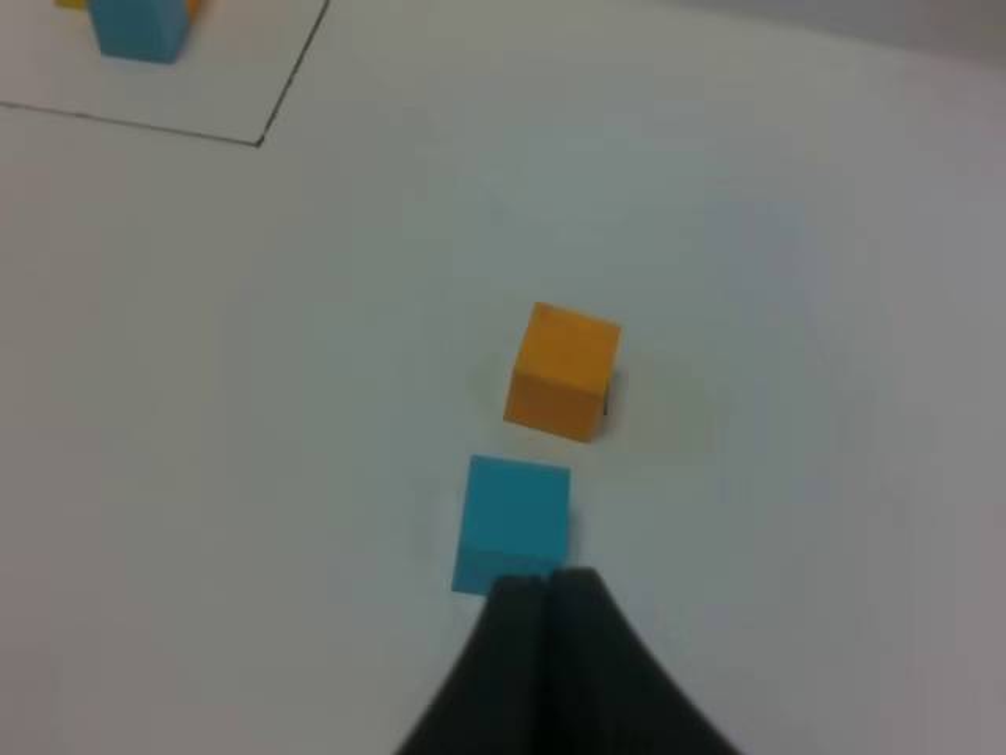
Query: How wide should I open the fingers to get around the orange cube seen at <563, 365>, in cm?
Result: 4
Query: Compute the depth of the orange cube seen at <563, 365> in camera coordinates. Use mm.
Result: 403
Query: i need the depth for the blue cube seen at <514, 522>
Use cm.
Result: 36
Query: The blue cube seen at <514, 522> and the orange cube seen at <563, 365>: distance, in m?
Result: 0.08
